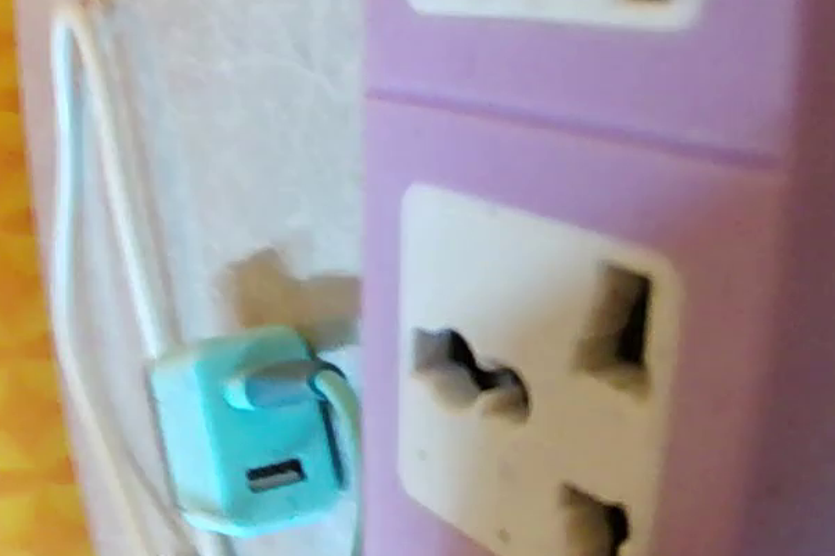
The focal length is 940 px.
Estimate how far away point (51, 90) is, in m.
0.411
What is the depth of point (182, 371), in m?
0.177
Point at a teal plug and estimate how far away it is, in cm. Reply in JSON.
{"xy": [252, 455], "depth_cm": 17.4}
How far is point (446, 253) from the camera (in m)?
0.084
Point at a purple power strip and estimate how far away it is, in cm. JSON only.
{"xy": [763, 140], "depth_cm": 5.5}
